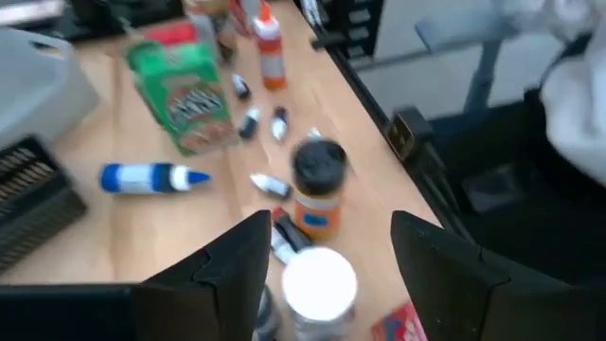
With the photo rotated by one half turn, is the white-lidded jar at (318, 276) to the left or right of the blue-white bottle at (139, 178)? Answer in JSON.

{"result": "left"}

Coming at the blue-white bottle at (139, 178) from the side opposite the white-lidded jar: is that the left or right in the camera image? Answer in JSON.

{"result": "left"}

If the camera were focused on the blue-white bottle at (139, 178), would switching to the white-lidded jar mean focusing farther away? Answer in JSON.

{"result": "no"}

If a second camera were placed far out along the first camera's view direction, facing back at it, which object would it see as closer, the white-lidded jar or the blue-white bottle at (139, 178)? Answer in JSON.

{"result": "the blue-white bottle"}

